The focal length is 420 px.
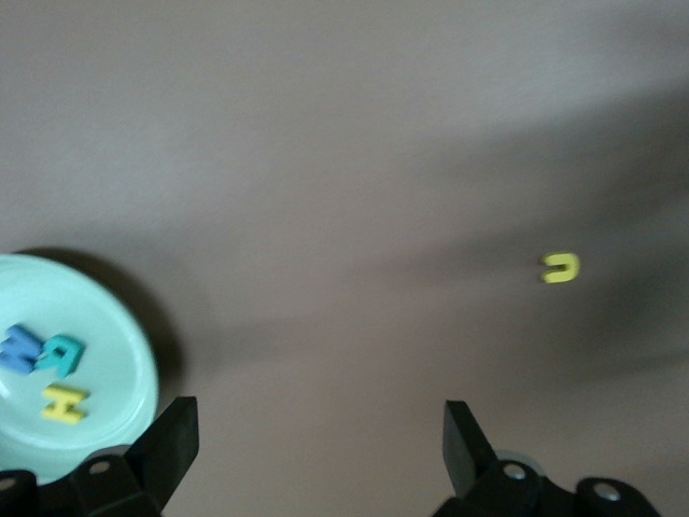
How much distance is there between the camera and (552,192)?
324 mm

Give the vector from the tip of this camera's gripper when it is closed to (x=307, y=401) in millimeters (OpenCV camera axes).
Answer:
(-25, 59, 201)

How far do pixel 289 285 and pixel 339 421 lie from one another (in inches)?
5.22

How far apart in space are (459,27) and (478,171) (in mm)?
103

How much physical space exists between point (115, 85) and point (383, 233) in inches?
8.89

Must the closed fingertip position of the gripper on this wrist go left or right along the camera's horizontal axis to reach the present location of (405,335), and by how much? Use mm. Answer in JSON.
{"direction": "right", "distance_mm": 59}

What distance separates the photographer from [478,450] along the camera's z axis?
4.58 inches

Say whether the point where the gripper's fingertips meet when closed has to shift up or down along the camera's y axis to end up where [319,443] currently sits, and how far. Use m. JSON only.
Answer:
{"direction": "down", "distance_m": 0.100}

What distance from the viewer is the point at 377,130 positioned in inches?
12.24

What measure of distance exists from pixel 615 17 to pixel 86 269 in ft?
1.447

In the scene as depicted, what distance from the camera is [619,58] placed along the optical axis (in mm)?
300

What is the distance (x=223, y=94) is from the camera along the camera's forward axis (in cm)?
30.4

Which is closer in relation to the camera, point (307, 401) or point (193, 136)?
point (193, 136)

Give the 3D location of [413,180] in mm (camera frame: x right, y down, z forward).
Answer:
(51, -63, 320)

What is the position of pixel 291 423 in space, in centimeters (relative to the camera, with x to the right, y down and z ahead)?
(-5.0, 14.3, 37.0)

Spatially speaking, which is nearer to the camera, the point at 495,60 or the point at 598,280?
the point at 495,60

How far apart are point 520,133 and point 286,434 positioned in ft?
1.043

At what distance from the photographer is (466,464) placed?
12.0 centimetres

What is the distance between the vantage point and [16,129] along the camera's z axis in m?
0.309

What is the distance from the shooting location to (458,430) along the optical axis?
12.9cm

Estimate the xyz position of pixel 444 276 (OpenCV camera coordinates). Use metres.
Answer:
(0.078, 0.011, 0.339)

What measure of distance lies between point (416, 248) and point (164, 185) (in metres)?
0.202

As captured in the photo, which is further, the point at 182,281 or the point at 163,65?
the point at 182,281

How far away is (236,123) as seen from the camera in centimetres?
30.9

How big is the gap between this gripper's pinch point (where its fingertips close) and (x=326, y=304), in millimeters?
181
